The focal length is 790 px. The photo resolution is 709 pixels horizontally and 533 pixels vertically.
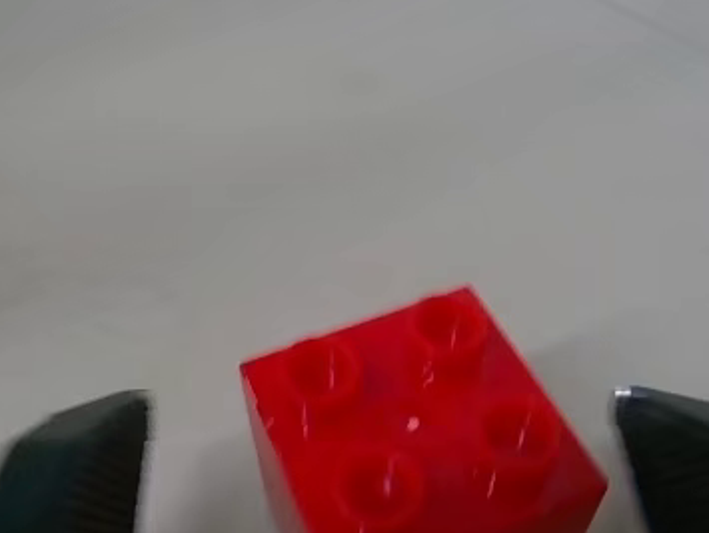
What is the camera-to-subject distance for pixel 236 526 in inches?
4.10

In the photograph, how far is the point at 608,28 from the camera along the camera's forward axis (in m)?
0.195

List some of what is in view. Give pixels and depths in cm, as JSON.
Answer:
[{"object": "small red bumpy plastic block", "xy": [418, 474], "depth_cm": 7.9}]

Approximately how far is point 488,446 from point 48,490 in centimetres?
4.4

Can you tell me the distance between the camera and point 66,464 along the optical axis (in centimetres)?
7.6

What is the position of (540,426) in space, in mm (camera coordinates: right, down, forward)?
(19, 17, 83)

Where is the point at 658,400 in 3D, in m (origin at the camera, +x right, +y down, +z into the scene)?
(0.037, 0.017, 0.099)

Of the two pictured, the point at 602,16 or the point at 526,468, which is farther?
the point at 602,16

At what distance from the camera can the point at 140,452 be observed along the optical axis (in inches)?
3.73

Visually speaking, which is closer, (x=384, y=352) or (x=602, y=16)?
(x=384, y=352)

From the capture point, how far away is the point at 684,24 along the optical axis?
0.195 m

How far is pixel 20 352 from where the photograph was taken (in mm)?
130

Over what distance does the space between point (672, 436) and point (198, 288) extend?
8.1cm

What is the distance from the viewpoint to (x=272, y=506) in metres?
0.100

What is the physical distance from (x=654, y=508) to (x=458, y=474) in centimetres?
2.9

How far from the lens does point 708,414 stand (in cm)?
9.1
